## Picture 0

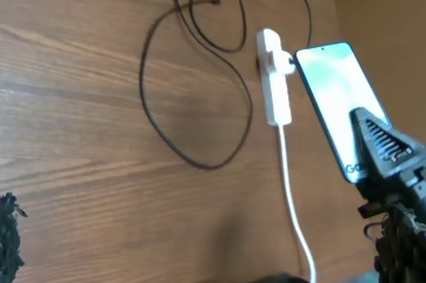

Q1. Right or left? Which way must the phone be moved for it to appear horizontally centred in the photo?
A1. left

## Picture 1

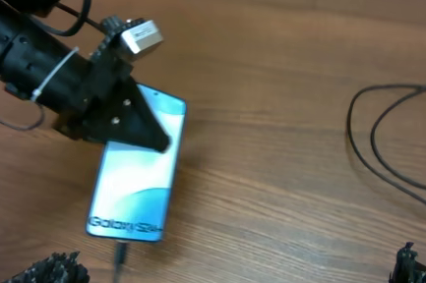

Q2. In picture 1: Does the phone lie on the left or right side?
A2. left

